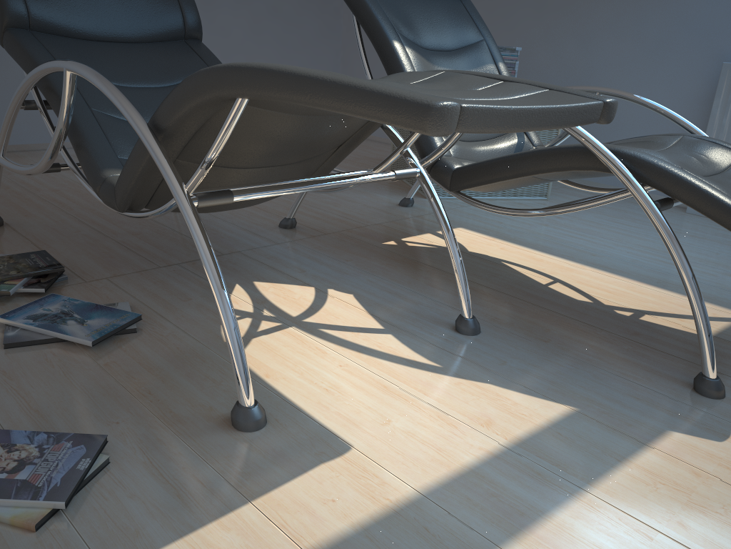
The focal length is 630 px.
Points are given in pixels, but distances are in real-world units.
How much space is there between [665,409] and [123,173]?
145cm

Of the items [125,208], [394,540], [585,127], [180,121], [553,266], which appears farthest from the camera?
[585,127]

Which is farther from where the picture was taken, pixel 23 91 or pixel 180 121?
pixel 23 91

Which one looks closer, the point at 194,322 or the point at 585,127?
the point at 194,322

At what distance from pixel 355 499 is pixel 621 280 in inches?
63.6

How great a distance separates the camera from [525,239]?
2.79m

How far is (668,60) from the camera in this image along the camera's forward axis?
3.56 meters

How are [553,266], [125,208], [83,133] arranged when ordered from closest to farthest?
1. [125,208]
2. [83,133]
3. [553,266]

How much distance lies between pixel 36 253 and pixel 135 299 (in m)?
0.42

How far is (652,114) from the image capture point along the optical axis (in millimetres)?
3677

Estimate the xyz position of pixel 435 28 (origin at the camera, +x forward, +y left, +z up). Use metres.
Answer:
(2.47, -0.27, 0.96)

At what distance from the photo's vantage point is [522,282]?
2273 millimetres

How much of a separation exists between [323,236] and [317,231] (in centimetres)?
7

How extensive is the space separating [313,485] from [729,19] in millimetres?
3403

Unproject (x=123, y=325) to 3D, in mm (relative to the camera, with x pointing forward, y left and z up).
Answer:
(1660, 636, -134)

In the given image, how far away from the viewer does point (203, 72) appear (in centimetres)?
126

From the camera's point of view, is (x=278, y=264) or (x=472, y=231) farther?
(x=472, y=231)

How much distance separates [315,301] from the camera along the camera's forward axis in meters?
1.97

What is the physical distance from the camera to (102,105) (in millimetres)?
1949

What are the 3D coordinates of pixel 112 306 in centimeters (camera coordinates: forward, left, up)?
(180, 72, -9)

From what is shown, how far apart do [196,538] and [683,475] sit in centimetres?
94

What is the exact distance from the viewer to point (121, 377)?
1.47 metres

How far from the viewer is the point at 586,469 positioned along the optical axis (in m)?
1.26
